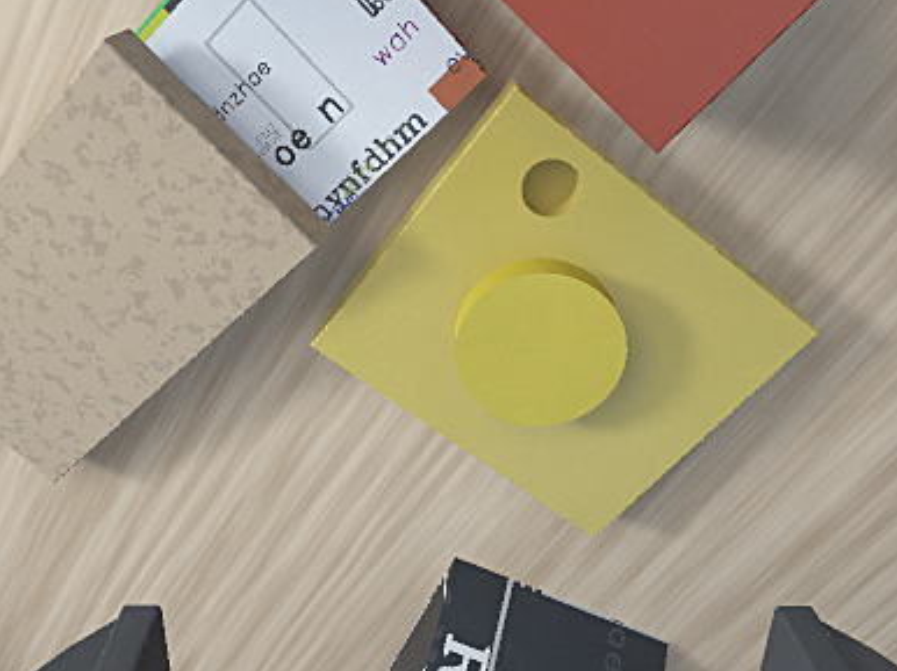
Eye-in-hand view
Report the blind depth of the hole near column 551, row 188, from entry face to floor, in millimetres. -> 9
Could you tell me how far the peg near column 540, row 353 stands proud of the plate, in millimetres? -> 11
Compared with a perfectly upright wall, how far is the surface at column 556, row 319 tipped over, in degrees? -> 90
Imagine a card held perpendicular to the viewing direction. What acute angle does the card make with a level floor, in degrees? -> 25
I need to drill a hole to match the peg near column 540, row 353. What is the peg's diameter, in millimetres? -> 45
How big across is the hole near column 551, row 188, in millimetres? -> 15
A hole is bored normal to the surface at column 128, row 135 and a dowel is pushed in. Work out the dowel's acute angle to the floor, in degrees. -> 82
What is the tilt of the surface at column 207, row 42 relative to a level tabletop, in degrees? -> 0
